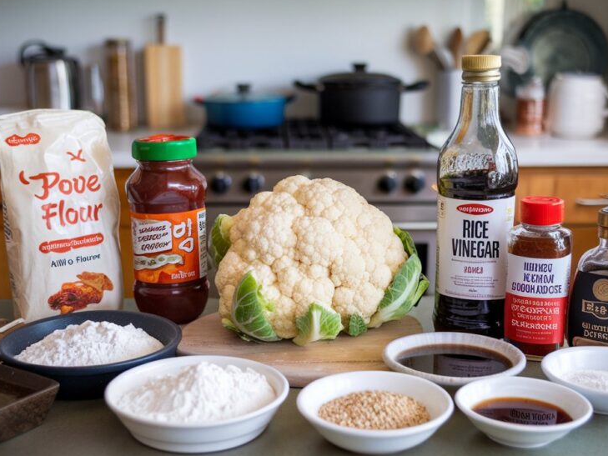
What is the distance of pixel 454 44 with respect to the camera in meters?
2.80

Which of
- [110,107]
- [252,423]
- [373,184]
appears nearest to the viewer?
[252,423]

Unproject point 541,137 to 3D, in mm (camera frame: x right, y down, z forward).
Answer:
(857, -325, 2617)

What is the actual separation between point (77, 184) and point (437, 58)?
2.00 metres

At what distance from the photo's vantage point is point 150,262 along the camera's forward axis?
41.3 inches

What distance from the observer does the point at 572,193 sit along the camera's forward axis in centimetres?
230

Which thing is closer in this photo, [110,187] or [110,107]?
[110,187]

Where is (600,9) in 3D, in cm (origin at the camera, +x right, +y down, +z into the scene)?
(115, -85, 282)

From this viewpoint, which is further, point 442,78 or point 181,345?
point 442,78

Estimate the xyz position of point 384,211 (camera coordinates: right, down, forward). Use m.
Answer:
(0.24, -0.05, 2.20)

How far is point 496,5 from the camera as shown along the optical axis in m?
2.80

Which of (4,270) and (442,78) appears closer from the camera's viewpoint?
(4,270)

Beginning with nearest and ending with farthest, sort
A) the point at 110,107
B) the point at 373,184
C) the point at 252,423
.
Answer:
the point at 252,423 → the point at 373,184 → the point at 110,107

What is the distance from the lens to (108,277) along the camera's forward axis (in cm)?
113

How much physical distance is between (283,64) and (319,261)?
6.42ft

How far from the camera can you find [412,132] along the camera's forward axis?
8.07 feet

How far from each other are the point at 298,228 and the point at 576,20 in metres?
2.20

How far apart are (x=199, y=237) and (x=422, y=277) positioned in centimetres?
34

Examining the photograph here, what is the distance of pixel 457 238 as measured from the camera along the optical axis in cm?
98

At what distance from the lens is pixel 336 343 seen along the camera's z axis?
1.02 m

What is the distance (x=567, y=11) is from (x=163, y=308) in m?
2.30

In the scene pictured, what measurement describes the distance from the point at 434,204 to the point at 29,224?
1.42m

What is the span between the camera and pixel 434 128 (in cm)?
280
